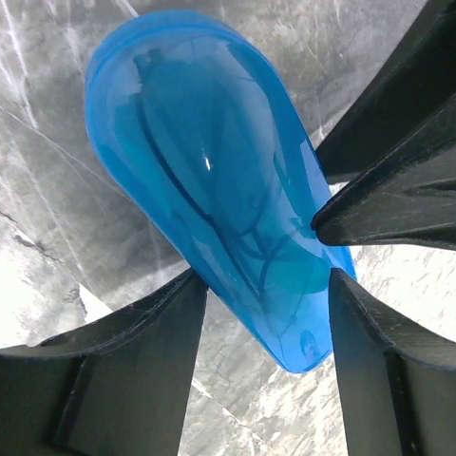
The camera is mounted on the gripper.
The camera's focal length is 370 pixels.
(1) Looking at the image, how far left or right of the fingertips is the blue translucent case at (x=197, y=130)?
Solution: left 16 millimetres
